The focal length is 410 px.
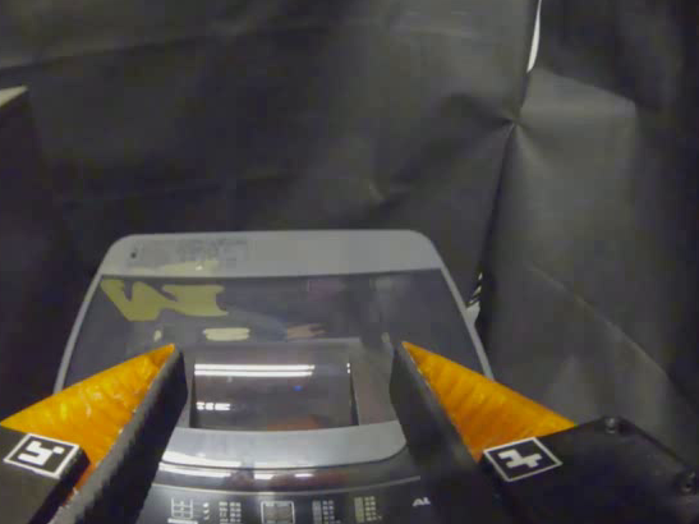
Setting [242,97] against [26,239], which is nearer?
[26,239]

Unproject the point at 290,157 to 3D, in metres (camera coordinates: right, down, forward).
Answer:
(-0.107, -0.219, 0.732)

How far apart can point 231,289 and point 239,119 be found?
427mm

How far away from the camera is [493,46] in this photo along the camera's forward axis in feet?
1.90

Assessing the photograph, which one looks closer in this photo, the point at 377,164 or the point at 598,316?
the point at 598,316

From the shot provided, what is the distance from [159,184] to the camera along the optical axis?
70.2 cm

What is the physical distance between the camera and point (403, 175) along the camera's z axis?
75.6 centimetres

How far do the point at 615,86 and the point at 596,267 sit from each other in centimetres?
32.3

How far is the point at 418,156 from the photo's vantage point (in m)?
0.72

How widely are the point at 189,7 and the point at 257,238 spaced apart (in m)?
0.46

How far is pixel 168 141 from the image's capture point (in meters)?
0.65

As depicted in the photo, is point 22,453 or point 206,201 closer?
point 22,453

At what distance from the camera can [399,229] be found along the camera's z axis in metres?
0.82

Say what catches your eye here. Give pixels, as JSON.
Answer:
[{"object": "washer", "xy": [275, 445]}, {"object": "control panel", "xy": [277, 511]}]

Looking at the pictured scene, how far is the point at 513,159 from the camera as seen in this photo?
27.07 inches

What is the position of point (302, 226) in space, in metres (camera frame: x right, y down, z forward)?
(-0.095, -0.081, 0.828)

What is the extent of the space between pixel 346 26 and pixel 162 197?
19.65 inches

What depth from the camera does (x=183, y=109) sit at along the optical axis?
61.2 centimetres
